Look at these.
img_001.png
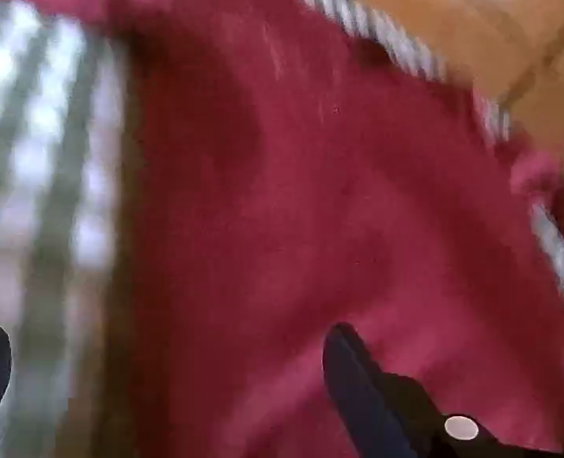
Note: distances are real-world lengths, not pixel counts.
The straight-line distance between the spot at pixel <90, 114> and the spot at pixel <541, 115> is 0.937 m.
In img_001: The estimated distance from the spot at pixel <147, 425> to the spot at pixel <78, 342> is 0.032 m.
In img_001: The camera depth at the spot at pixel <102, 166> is 0.180 m.
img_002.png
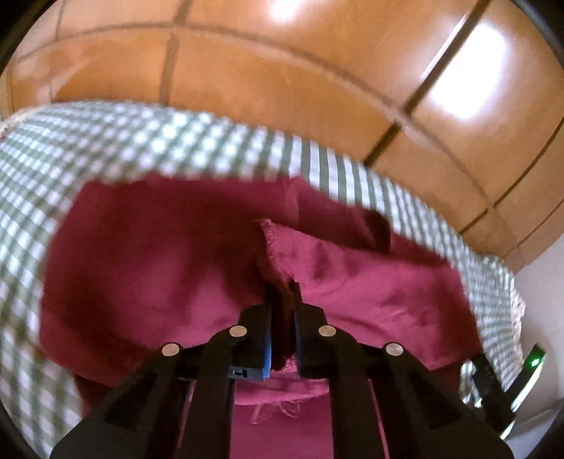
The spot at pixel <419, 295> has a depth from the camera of 0.211 m.
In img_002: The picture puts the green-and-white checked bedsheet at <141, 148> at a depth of 0.206 m.
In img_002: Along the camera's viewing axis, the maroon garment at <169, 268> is 0.138 m out.
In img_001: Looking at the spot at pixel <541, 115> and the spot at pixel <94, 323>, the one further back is the spot at pixel <541, 115>.
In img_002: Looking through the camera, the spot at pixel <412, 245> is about 0.274 m away.
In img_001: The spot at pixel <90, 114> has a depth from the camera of 0.195 m.
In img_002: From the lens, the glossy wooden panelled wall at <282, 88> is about 0.265 m away.
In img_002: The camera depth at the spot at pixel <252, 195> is 0.208 m.
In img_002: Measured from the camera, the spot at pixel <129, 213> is 0.147 m away.
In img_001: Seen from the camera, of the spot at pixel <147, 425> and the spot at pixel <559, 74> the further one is the spot at pixel <559, 74>.
